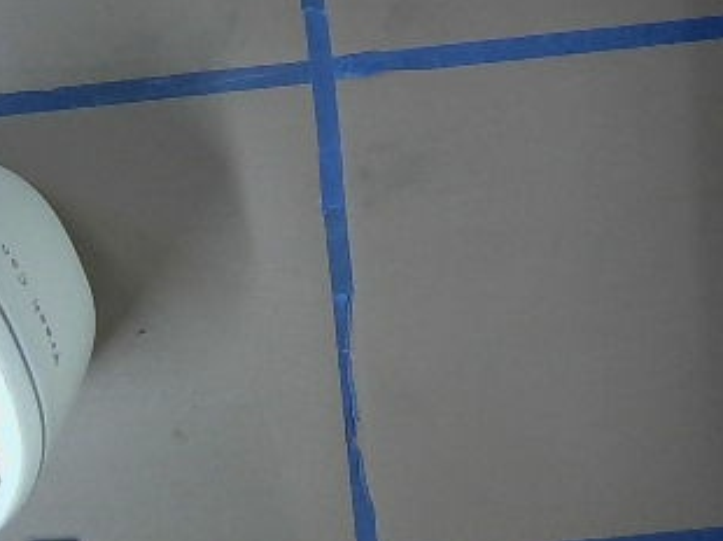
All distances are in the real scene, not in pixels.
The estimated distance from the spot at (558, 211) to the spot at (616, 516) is 152 mm.
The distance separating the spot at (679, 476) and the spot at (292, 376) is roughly 187 mm.
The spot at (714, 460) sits 518 mm from the camera.
